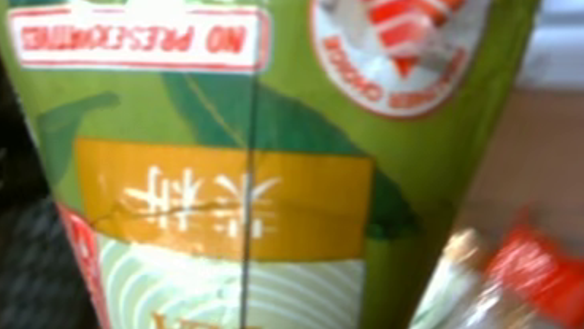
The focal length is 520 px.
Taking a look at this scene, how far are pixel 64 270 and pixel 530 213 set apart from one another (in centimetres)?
49.5

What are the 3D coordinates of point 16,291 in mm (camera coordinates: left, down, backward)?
(303, 140, -535)

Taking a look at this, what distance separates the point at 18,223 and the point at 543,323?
49.0 centimetres

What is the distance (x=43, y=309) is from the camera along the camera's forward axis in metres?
0.57

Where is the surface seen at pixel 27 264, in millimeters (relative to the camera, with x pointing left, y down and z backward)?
(293, 111, -541)

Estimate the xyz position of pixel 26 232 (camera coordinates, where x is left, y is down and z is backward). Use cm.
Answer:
(28.7, 7.4, -52.9)

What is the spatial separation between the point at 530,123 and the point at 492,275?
0.14m

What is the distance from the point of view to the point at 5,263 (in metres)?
0.51

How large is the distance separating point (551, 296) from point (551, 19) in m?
0.20

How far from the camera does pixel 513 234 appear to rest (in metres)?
0.40

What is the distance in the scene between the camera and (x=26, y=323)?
1.823 feet

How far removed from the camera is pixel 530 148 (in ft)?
1.47

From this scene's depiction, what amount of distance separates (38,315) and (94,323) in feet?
0.34

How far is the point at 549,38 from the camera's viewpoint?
416 millimetres

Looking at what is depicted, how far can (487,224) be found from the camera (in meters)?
0.45

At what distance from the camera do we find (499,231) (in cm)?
44.1

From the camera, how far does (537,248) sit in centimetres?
37.9
